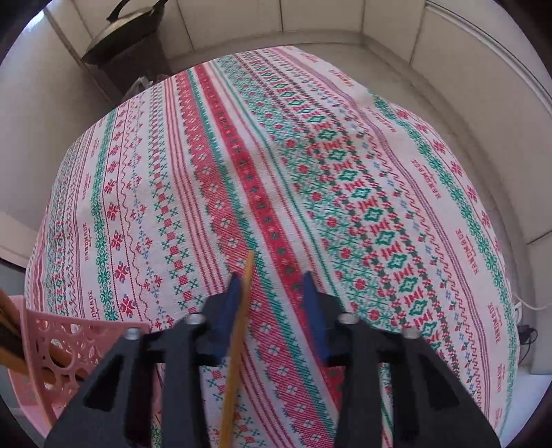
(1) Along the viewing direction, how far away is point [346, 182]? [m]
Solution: approximately 0.144 metres
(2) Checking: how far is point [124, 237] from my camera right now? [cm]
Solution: approximately 14.5 centimetres
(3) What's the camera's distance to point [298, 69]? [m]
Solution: approximately 0.199 metres
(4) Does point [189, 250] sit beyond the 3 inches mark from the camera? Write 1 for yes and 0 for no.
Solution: 1
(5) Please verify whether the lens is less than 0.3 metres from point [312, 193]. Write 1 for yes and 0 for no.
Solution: 1
